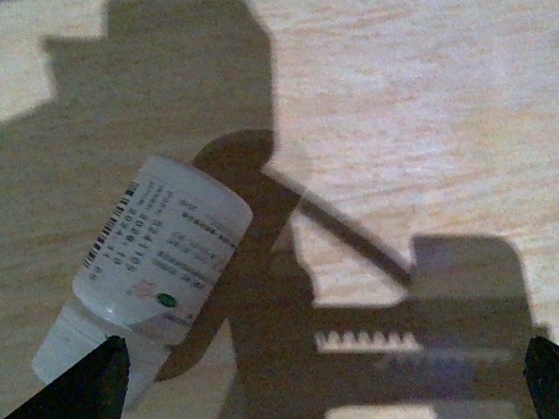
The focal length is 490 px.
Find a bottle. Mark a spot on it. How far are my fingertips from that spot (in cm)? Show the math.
Where the fingertips would meet: pixel (322, 356), depth: about 10.0 cm
Bottle: pixel (156, 259), depth: about 10.4 cm
Forward = object depth - fingertip depth = 10.4 - 10.0 = 0.4 cm
Right of the fingertips: about -3.5 cm
Down from the fingertips: about -2.0 cm
Total distance = sqrt(forward^2 + right^2 + down^2) = sqrt(0.4^2 + (-3.5)^2 + (-2.0)^2) = 4.1 cm
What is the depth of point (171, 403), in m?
0.128
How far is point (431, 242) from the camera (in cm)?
13.4
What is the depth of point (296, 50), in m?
0.143
